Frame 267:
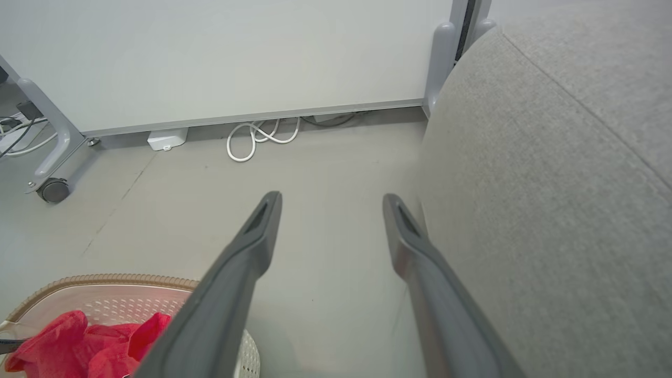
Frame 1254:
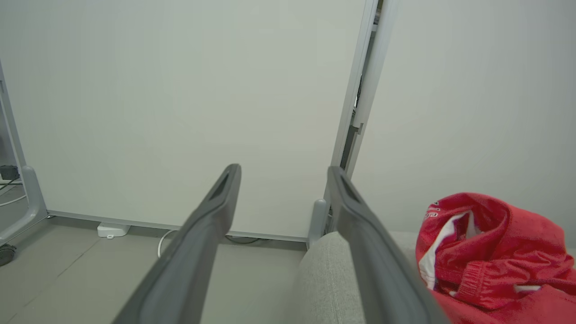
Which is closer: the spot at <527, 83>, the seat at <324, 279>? The seat at <324, 279>.
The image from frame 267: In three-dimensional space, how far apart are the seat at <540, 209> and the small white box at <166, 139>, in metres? Roughly 0.823 meters.
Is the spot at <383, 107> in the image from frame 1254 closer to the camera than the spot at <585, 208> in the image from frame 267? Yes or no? No.
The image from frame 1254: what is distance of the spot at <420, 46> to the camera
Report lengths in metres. Roughly 0.547 meters.
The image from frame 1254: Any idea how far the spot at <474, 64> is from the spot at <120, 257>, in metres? Roughly 1.188 meters.
